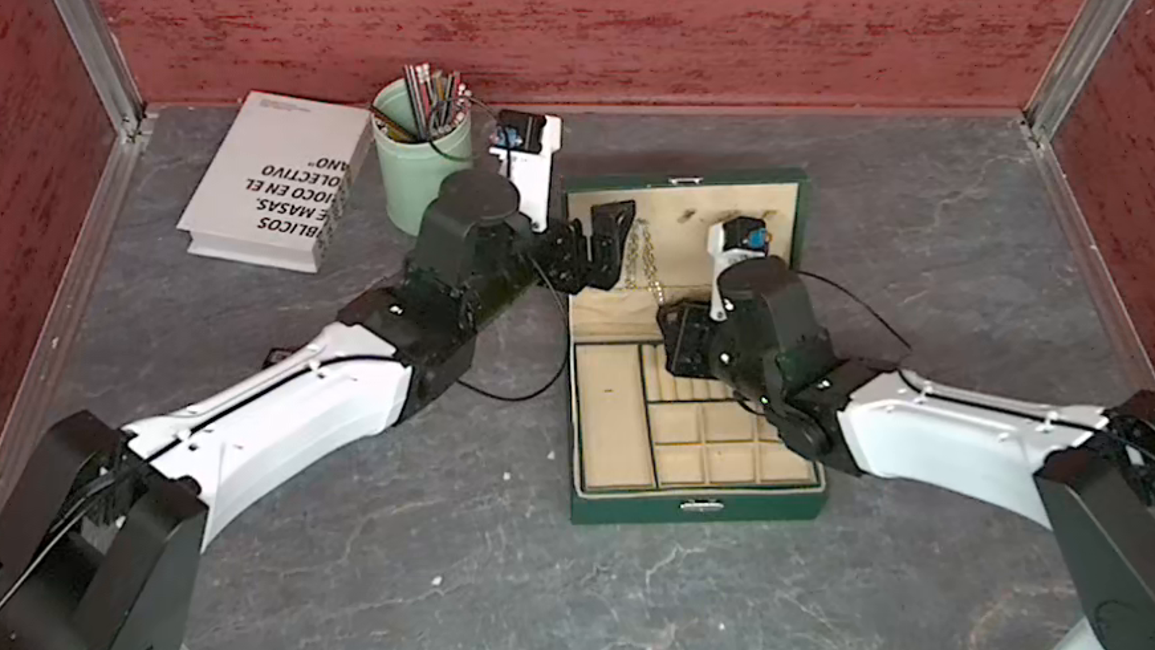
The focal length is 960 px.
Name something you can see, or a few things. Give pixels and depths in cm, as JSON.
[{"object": "coloured pencils bundle", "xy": [436, 101], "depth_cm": 104.3}, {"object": "white book", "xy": [273, 190], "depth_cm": 109.3}]
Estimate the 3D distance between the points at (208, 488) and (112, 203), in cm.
80.2
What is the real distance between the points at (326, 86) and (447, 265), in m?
0.646
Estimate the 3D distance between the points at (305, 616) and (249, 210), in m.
0.443
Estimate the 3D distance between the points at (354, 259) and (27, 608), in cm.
65.1
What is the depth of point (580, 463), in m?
0.871
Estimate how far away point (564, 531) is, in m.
0.895
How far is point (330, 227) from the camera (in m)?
1.090
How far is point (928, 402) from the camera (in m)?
0.616
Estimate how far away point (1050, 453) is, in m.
0.511
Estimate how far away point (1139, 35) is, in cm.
108.8
